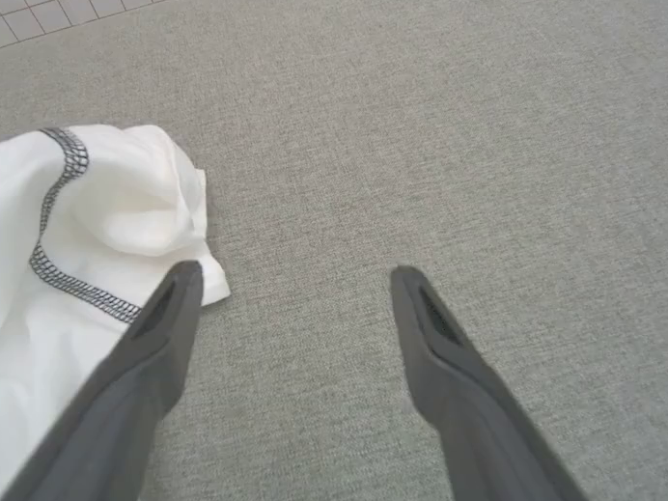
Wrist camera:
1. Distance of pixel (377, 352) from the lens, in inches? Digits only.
6.8
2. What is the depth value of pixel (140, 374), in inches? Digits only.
2.9
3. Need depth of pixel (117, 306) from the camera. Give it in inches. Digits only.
6.8
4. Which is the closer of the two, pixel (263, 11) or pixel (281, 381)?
pixel (281, 381)
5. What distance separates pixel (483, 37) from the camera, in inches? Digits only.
10.6
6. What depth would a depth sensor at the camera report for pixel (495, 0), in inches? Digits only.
11.4
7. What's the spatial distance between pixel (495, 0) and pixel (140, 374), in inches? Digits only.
11.9
